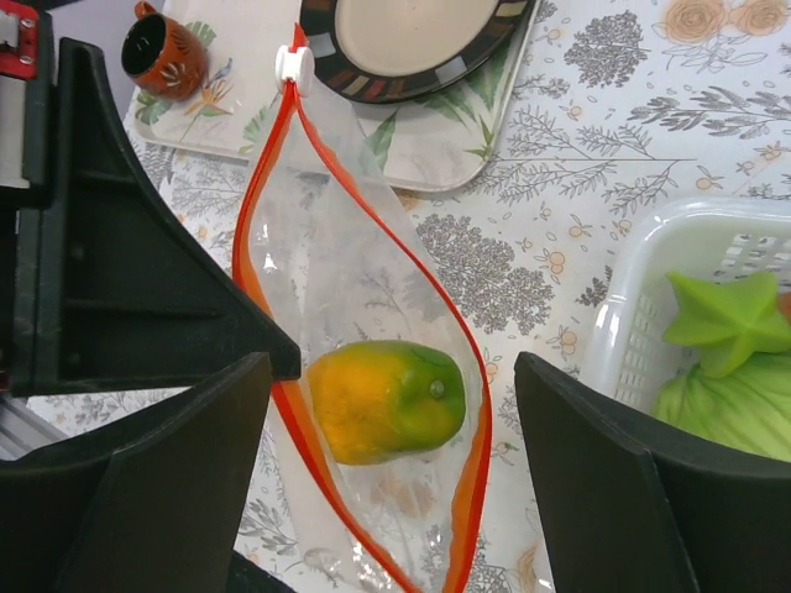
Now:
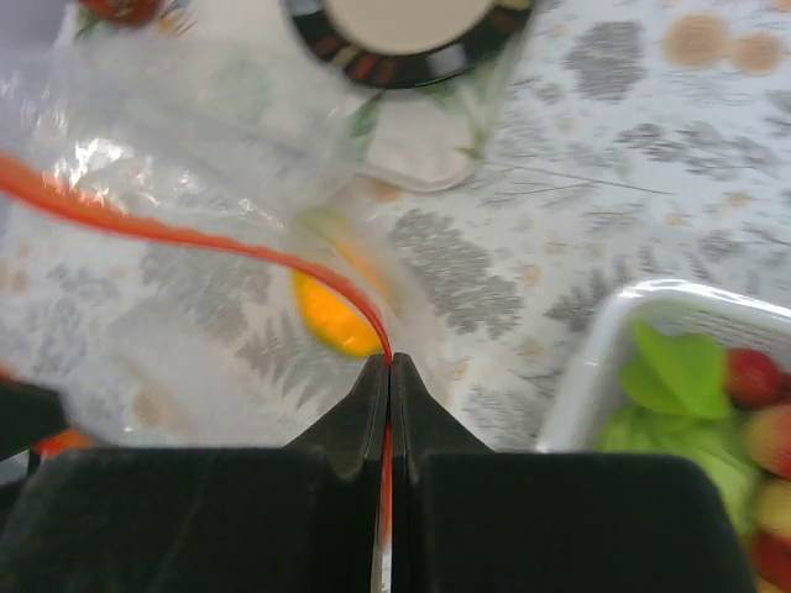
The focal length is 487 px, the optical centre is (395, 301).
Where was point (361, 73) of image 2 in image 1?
[372, 95]
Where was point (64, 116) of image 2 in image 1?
hidden
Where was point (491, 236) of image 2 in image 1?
[511, 229]
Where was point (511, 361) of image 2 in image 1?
[546, 355]
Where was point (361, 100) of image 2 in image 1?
[377, 123]
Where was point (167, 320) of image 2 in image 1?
hidden
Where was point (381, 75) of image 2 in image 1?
[390, 93]
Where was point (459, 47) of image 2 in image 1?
[459, 57]
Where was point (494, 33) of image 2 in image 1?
[493, 40]
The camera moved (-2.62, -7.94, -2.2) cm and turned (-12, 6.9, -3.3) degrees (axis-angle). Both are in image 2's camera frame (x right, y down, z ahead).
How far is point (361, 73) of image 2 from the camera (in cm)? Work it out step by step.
Same point in image 1: (372, 95)
Lens distortion: small
Without the rotation = (372, 95) rotated by (12, -6.9, 3.3) degrees = (323, -46)
Disparity in y = -46 - 73 = -119 px
Pixels from centre = -46 - 301 = -347 px
Depth = (focal length * move down - pixels from centre * move ahead) / disparity = (487 * (-7.94) - (-347) * (-2.2)) / (-119) = (-3866.78 - 763.4) / (-119) = -4630.18 / (-119) = 38.9 cm
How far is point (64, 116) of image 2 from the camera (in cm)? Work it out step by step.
Same point in image 1: hidden, so can't triangulate
Depth by eye: about 52.3 cm
